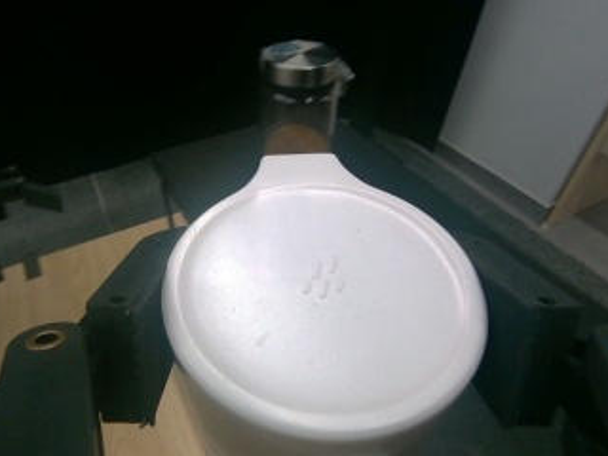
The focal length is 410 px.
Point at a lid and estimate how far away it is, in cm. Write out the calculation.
Position in the image: (325, 308)
Opposite edges: (191, 225), (459, 394)
Apparent span = sqrt((459 - 191)^2 + (394 - 225)^2) = 317 px
Actual span ≈ 6.0 cm
Distance from the camera = focal length * actual span / apparent span = 410 * 6.0 / 317 = 7.8 cm
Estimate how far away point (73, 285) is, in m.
0.597
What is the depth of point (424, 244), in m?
0.089
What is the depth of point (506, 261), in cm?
8.8
